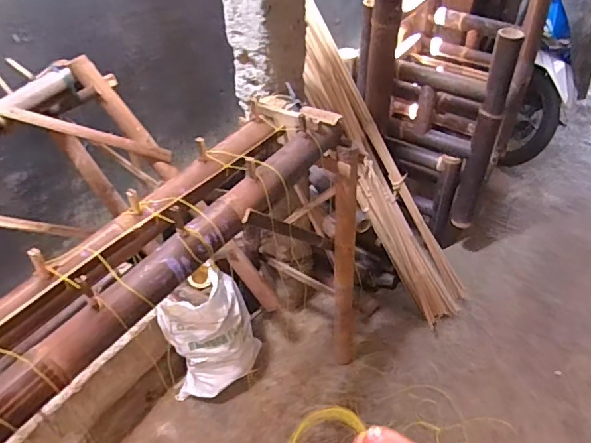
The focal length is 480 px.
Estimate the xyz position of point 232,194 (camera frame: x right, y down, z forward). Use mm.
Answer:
(-117, -50, 944)

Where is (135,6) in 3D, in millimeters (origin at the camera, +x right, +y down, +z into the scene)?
(-516, -703, 1685)

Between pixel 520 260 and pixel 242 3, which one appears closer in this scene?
pixel 242 3

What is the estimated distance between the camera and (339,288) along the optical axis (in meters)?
1.429

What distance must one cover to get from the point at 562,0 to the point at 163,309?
1.994 metres

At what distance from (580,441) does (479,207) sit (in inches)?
42.97

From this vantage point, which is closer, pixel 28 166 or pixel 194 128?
pixel 28 166

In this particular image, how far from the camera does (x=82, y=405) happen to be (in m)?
1.367

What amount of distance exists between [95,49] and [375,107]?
3.023ft

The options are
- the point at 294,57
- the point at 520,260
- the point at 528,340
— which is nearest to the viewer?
the point at 294,57

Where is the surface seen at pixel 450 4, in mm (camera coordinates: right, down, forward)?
(777, -1084, 2376)

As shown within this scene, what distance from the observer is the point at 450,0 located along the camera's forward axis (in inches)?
92.78

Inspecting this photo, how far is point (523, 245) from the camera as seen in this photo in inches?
78.08

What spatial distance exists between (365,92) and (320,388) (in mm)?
1013

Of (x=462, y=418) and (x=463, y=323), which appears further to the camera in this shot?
(x=463, y=323)

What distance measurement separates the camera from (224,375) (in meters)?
1.504

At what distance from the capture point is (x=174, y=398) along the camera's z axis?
160.8 centimetres

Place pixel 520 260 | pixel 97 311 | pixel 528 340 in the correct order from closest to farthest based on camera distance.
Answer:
1. pixel 97 311
2. pixel 528 340
3. pixel 520 260

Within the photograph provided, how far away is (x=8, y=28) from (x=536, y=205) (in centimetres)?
207.0

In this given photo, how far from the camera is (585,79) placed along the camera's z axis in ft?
6.789

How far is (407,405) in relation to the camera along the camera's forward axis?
58.44 inches

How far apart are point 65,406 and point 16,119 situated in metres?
0.728

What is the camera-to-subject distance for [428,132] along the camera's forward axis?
170.9 centimetres
